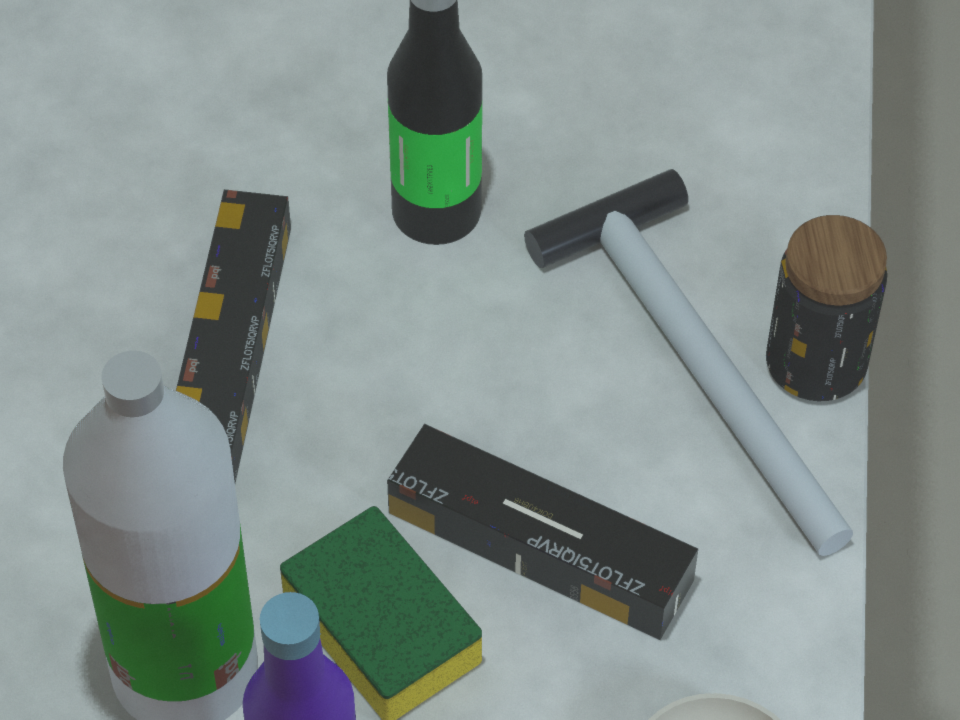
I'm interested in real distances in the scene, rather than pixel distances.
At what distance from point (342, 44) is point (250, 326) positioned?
274mm

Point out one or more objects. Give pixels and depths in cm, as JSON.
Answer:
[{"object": "hammer", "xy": [691, 339], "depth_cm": 171.6}, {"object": "bottle", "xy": [162, 546], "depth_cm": 140.9}]

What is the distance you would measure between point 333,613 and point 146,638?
138 mm

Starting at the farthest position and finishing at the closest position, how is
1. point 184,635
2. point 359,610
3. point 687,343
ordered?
1. point 687,343
2. point 359,610
3. point 184,635

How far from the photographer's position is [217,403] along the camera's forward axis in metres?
1.672

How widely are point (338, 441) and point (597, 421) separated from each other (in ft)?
0.540

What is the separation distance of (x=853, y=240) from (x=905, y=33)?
1426 millimetres

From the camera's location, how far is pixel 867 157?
1.831 m

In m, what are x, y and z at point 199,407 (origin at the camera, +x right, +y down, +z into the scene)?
(-0.147, 0.025, 1.416)

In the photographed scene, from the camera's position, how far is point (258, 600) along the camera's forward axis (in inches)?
64.39

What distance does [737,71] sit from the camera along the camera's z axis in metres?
1.874

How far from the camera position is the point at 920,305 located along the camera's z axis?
2804 mm

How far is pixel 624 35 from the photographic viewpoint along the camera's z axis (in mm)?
1892

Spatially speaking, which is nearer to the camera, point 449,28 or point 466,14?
point 449,28

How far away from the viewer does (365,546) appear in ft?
5.293

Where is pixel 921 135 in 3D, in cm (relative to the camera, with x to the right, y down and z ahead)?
(48.0, -24.4, 293.2)

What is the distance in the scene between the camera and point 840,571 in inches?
64.92

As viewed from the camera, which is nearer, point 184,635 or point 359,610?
point 184,635
